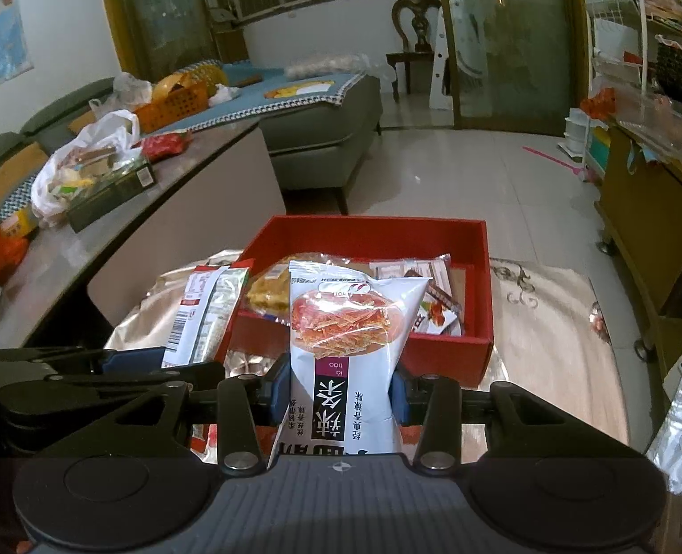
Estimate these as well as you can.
Out of the spot at (139,243) and the spot at (262,10), which is closer in? Answer: the spot at (139,243)
What distance is there between the spot at (139,243) and the spot at (452,16)? Answer: roughly 1.767 m
closer one? the spot at (419,14) / the spot at (172,404) Answer: the spot at (172,404)
depth from camera for the spot at (448,447) Answer: roughly 0.059 m
Checking: how far is the spot at (103,313) from my camera right now? Answer: roughly 0.392 m
What's the camera depth reading for the spot at (452,16)? Answer: roughly 1.254 m
Judging from the image, how far is the spot at (172,404) from the spot at (103,313)? Answer: roughly 0.440 m
